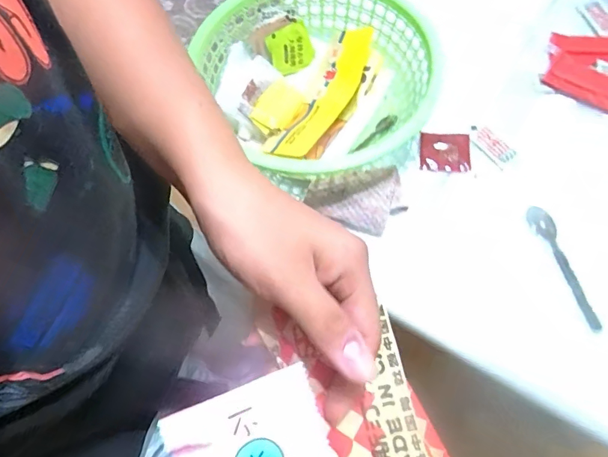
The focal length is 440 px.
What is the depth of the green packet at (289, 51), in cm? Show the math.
Edges: (281, 27), (298, 71)
Actual size across the view: about 7.0 cm
Apparent size = sqrt((298 - 281)^2 + (71 - 27)^2) = 47 px
Depth = focal length * actual size / apparent size = 440 * 7.0 / 47 = 65.5 cm
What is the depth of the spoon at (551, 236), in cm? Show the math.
Edges: (530, 206), (602, 327)
Actual size across the view: about 17.3 cm
Apparent size = sqrt((602 - 530)^2 + (327 - 206)^2) = 141 px
Depth = focal length * actual size / apparent size = 440 * 17.3 / 141 = 54.0 cm
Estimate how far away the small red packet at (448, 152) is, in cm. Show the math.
Edges: (419, 152), (469, 152)
Actual size across the view: about 7.1 cm
Apparent size = 469 - 419 = 50 px
Depth = focal length * actual size / apparent size = 440 * 7.1 / 50 = 62.5 cm
